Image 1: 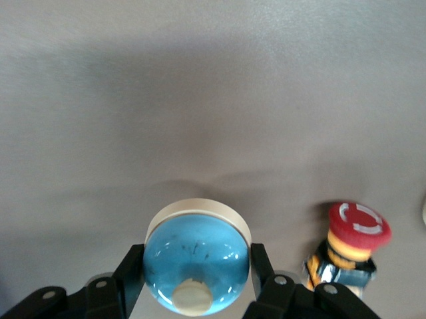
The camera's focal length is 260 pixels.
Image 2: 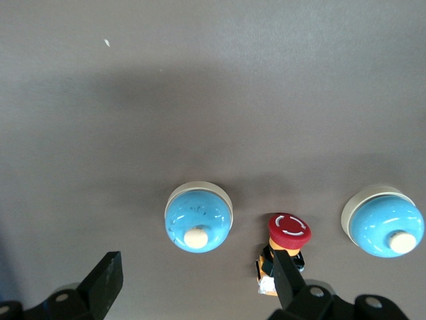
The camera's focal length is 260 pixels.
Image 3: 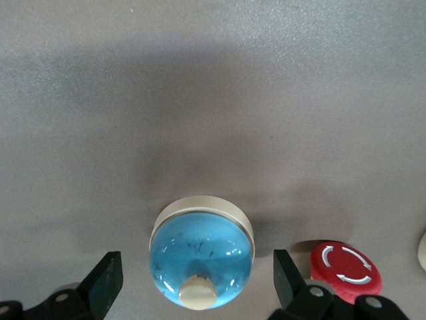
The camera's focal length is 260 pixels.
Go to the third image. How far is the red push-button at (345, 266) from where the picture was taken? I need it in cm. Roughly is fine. 15 cm
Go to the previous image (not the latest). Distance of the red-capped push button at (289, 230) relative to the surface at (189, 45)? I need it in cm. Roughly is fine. 18 cm
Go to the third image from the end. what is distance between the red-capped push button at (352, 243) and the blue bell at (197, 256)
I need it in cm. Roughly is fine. 10 cm
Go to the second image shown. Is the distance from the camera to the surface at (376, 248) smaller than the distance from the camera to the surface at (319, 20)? no
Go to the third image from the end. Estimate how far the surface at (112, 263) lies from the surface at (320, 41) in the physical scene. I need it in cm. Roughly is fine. 23 cm
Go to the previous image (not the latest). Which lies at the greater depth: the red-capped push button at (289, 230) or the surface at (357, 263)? the surface at (357, 263)
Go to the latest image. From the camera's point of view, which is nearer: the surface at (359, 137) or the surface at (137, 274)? the surface at (359, 137)
